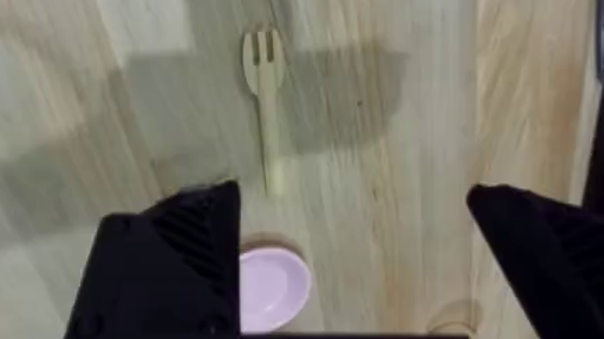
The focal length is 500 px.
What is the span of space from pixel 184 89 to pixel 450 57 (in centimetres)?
17.8

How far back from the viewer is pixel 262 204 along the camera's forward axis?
34.7 centimetres

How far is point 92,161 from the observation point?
0.950ft

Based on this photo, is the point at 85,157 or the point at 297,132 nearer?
the point at 85,157

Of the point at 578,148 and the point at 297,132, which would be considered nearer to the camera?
the point at 297,132

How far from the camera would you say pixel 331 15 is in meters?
0.305

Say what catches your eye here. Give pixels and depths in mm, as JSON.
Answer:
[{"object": "fork", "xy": [265, 97], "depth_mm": 310}, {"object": "pink plate", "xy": [272, 289], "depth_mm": 377}]

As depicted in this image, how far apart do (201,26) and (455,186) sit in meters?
0.232

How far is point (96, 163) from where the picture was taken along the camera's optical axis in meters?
0.291

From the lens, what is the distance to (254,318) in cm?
38.2

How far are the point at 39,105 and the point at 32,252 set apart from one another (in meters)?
0.098

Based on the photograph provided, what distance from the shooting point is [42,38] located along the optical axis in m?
0.250

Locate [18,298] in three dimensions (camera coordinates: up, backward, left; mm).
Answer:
(-85, -312, 185)

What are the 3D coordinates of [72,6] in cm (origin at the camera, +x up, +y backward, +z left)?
(8.5, -24.9, 11.9)

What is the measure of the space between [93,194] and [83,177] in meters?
0.013

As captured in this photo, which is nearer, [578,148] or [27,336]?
[27,336]

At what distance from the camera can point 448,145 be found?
0.382m

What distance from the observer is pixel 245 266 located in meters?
0.360
